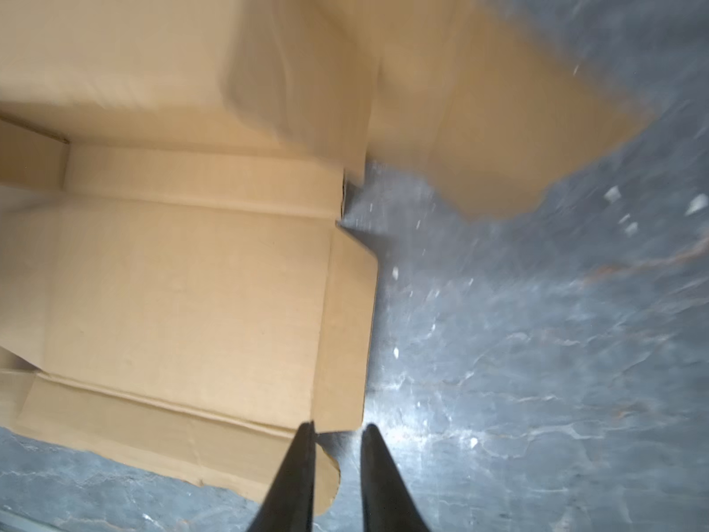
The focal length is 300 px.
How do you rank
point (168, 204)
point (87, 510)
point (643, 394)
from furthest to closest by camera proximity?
1. point (87, 510)
2. point (168, 204)
3. point (643, 394)

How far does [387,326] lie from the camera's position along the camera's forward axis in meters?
0.229

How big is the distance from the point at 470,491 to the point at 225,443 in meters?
0.184

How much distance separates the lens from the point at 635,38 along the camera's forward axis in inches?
8.30

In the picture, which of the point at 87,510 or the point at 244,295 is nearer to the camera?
the point at 244,295

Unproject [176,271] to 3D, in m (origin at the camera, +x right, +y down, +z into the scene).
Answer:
(-0.148, 0.004, 0.240)

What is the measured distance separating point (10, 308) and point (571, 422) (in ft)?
1.572

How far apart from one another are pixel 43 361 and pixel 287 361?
232mm

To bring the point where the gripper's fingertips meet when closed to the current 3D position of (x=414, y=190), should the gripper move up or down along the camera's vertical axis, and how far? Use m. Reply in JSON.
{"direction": "up", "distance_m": 0.104}

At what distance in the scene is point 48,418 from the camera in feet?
0.771

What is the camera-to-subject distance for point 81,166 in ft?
0.836

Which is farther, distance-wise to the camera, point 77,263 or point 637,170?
point 77,263

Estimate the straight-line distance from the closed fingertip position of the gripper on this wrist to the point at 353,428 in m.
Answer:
0.147

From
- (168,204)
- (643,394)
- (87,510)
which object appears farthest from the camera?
(87,510)

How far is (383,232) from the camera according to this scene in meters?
0.230

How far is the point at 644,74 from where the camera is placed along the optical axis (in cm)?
21.0

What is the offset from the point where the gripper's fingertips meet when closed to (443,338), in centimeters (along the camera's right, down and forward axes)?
(7.1, -0.1, 13.0)

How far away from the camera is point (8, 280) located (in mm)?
265

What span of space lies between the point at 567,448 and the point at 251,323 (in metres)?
0.240

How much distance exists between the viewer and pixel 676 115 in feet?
0.679

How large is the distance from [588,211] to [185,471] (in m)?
0.336

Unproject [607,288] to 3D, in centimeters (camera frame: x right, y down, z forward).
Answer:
(16.9, 1.4, 21.0)

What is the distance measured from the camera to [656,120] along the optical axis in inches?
8.20

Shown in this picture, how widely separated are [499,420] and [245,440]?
0.188m

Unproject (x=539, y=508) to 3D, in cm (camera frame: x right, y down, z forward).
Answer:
(12.8, 15.8, 21.4)

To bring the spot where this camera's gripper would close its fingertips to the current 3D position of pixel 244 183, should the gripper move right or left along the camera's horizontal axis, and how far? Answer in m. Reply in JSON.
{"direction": "left", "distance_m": 0.082}
